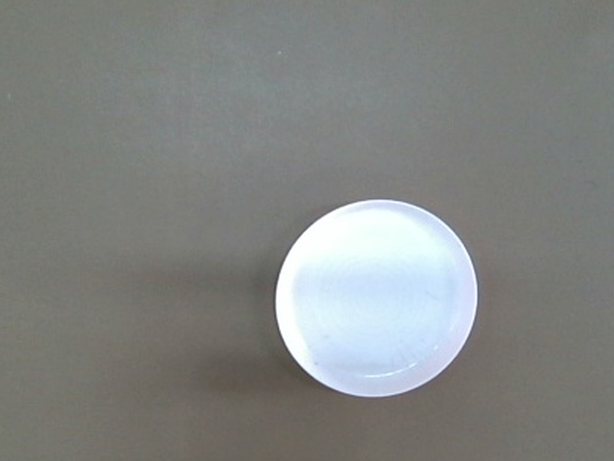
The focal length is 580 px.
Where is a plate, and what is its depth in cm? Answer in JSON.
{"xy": [377, 281], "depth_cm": 54.1}
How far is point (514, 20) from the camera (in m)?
0.502
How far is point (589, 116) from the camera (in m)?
0.518
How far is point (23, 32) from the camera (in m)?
0.500
